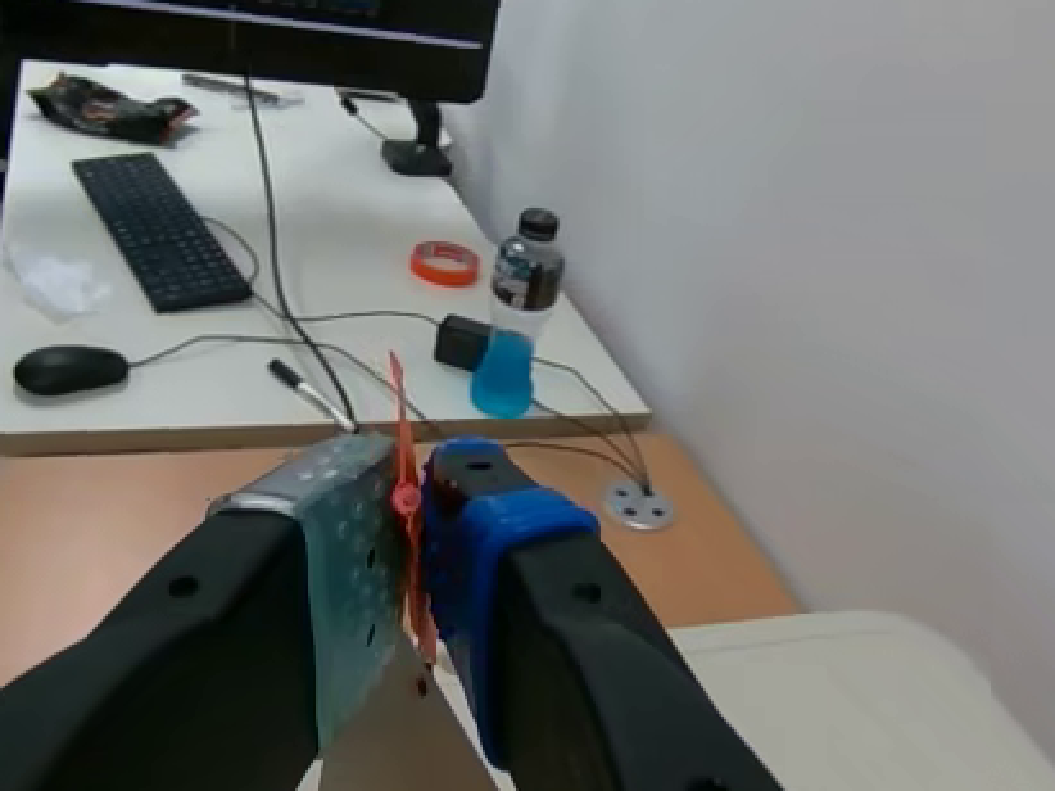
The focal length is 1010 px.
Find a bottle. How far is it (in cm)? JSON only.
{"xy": [530, 268], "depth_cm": 98.4}
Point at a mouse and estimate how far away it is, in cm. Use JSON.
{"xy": [68, 368], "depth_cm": 97.2}
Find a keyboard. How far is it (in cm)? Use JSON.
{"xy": [180, 265], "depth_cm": 118.5}
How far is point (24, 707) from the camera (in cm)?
7.1
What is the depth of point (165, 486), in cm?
91.2
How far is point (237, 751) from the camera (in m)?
0.090
